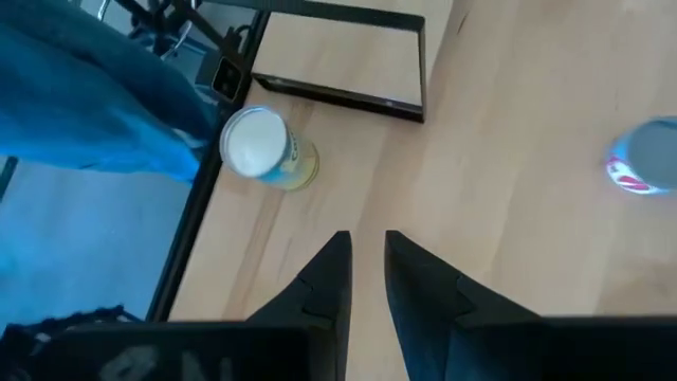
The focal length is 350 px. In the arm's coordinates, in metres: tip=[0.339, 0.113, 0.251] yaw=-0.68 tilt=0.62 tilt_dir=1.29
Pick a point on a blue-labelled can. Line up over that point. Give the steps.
Blue-labelled can: pixel (642, 155)
Spot straight below the gripper: (416, 256)
Error right in the picture ≈ 0.198 m
Error up in the picture ≈ 0.084 m
Picture right, in the arm's axes = (cos(yaw), sin(yaw)) = (cos(-0.68), sin(-0.68)) = (0.778, -0.629)
Picture up, in the arm's axes = (-sin(yaw), cos(yaw)) = (0.629, 0.778)
Move = error right × picture right + error up × picture up = 0.198 × (0.778, -0.629) + 0.084 × (0.629, 0.778) = (0.207, -0.059) m
Target = tip + move = (0.339, 0.113) + (0.207, -0.059) = (0.546, 0.054) m
Distance to move = √(0.207² + (-0.059)²) = 0.215 m
Lined up already (within 0.02 m)? 0.215 ≥ 0.02, so no
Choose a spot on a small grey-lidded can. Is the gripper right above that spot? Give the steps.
Small grey-lidded can: pixel (269, 153)
Spot straight below the gripper: (416, 256)
Error right in the picture ≈ -0.120 m
Error up in the picture ≈ 0.089 m
Picture right, in the arm's axes = (cos(yaw), sin(yaw)) = (cos(-0.68), sin(-0.68)) = (0.778, -0.629)
Picture up, in the arm's axes = (-sin(yaw), cos(yaw)) = (0.629, 0.778)
Move = error right × picture right + error up × picture up = -0.120 × (0.778, -0.629) + 0.089 × (0.629, 0.778) = (-0.037, 0.145) m
Target = tip + move = (0.339, 0.113) + (-0.037, 0.145) = (0.302, 0.258) m
Distance to move = √((-0.037)² + 0.145²) = 0.150 m
Lined up (within 0.02 m)? 0.150 ≥ 0.02, so no
